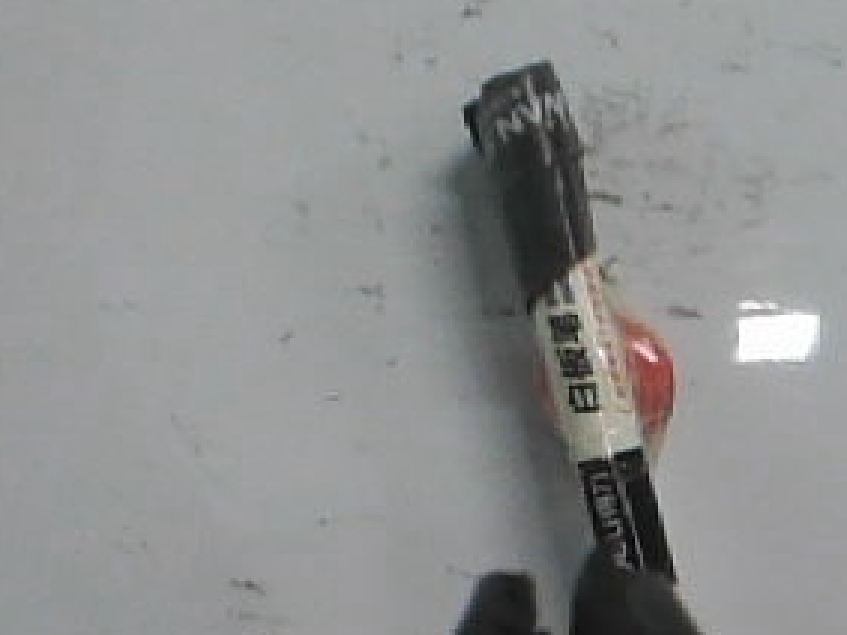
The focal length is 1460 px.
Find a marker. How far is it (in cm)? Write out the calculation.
Pixel: (522, 127)
Edges: (538, 340), (615, 317)
Span in the image = sqrt((615 - 538)^2 + (340 - 317)^2) = 80 px
Real span ≈ 1.6 cm
Depth = focal length * real span / span in the image = 1460 * 1.6 / 80 = 29.2 cm
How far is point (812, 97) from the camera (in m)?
0.32
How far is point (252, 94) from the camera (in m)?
0.32
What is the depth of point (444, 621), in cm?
31.2
